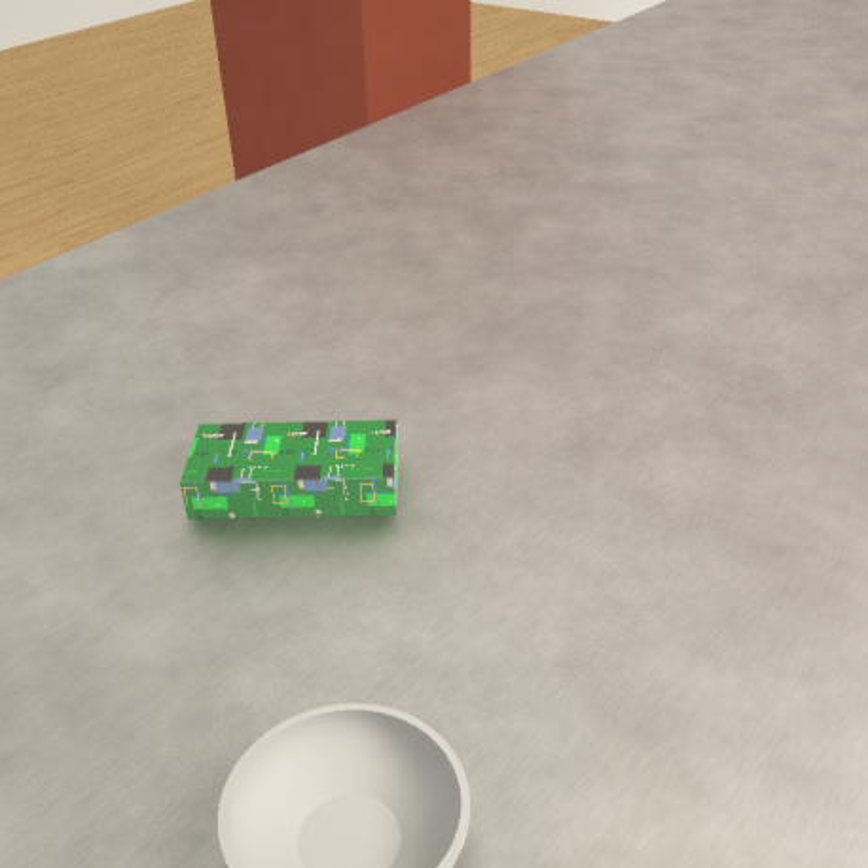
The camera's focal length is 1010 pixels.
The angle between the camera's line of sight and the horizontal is 35°.
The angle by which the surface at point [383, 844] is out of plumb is 90°.
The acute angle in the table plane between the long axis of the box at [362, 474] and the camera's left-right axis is 0°.
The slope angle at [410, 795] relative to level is 28°.
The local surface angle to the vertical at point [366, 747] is 50°.
